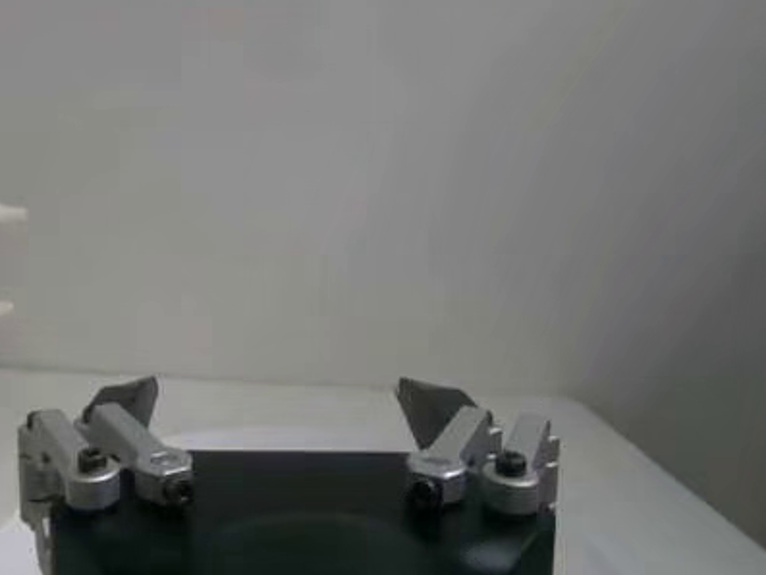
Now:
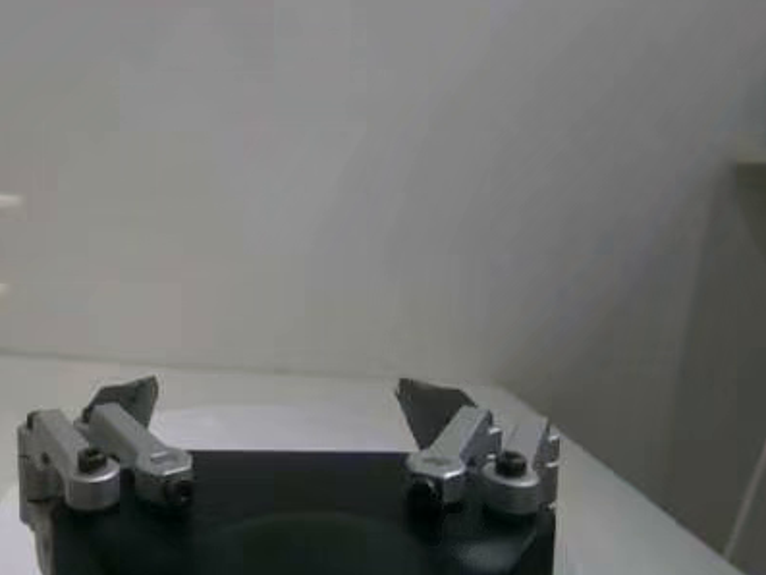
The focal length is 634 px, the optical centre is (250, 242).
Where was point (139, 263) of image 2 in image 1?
[174, 274]
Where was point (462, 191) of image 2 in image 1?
[519, 189]
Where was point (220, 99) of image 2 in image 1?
[253, 100]
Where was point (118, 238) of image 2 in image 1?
[152, 249]
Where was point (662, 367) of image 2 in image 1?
[762, 381]
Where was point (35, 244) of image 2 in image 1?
[69, 256]
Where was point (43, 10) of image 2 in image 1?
[70, 18]
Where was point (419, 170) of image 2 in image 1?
[470, 168]
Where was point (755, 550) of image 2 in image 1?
out of view
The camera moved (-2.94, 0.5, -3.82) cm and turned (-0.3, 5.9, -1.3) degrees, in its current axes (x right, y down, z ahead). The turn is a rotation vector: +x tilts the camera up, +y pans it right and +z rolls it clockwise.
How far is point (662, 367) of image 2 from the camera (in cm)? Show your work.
Same point in image 1: (762, 381)
Lens distortion: small
Corrected for the turn = (762, 381) rotated by (0.3, -5.9, 1.3) degrees = (659, 378)
Shift in y = 378 - 367 = 11 px
Pixels from centre = 378 - 242 = 136 px
Depth = (focal length · move down - pixels from centre · move ahead) / shift = (634 · 0.5 - 136 · (-3.82)) / 11 = (317 - (-519.52)) / 11 = 836.52 / 11 = 76.0 cm
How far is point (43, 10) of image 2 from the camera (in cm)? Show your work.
Same point in image 1: (70, 18)
Lens distortion: small
Corrected for the turn = (70, 18) rotated by (0.3, -5.9, 1.3) degrees = (2, 1)
Shift in x = 2 - 43 = -41 px
Pixels from centre = 2 - 250 = -248 px
Depth = (focal length · move right - pixels from centre · move ahead) / shift = (634 · (-2.94) - (-248) · (-3.82)) / (-41) = (-1863.96 - 947.36) / (-41) = -2811.32 / (-41) = 68.6 cm
